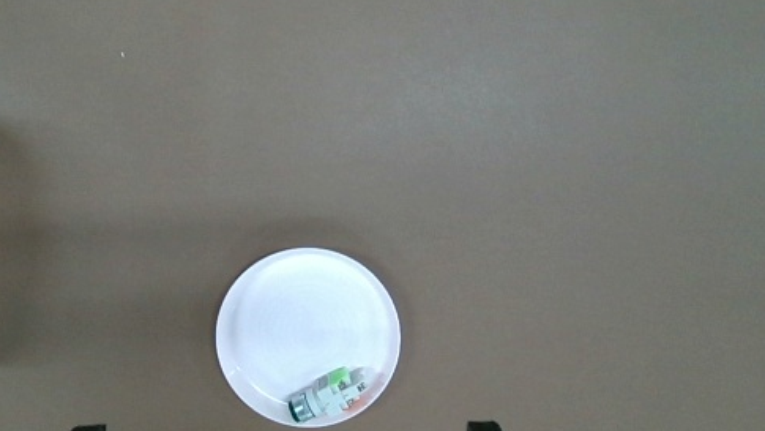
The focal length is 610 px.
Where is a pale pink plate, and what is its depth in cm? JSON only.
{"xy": [294, 322], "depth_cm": 62.2}
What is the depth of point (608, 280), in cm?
61.4
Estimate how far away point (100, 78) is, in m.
0.600
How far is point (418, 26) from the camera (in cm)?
59.1
